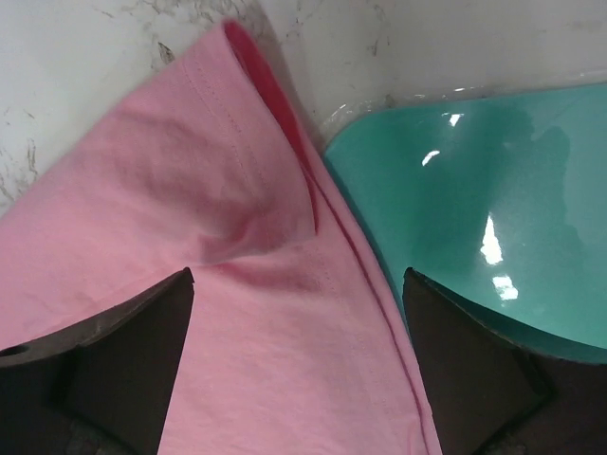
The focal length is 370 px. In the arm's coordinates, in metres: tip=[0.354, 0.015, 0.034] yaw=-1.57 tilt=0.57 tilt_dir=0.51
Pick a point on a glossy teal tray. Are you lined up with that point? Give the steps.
Glossy teal tray: at (479, 193)
Spot straight below the gripper: (310, 259)
Error right in the picture ≈ 0.065 m
Error up in the picture ≈ 0.035 m
Picture right, in the arm's axes = (cos(yaw), sin(yaw)) = (cos(-1.57), sin(-1.57)) = (0.001, -1.000)
Picture up, in the arm's axes = (-sin(yaw), cos(yaw)) = (1.000, 0.001)
Move = error right × picture right + error up × picture up = 0.065 × (0.001, -1.000) + 0.035 × (1.000, 0.001) = (0.035, -0.065) m
Target = tip + move = (0.354, 0.015) + (0.035, -0.065) = (0.389, -0.050) m
Length of the move = √(0.035² + (-0.065)²) = 0.074 m
Lined up (within 0.02 m)? 0.074 ≥ 0.02, so no
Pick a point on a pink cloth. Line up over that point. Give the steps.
Pink cloth: at (201, 175)
Spot straight below the gripper: (310, 259)
Error right in the picture ≈ -0.044 m
Error up in the picture ≈ 0.038 m
Picture right, in the arm's axes = (cos(yaw), sin(yaw)) = (cos(-1.57), sin(-1.57)) = (0.001, -1.000)
Picture up, in the arm's axes = (-sin(yaw), cos(yaw)) = (1.000, 0.001)
Move = error right × picture right + error up × picture up = -0.044 × (0.001, -1.000) + 0.038 × (1.000, 0.001) = (0.038, 0.044) m
Target = tip + move = (0.354, 0.015) + (0.038, 0.044) = (0.392, 0.059) m
Length of the move = √(0.038² + 0.044²) = 0.058 m
Lined up to begin with (within 0.02 m)? 0.058 ≥ 0.02, so no
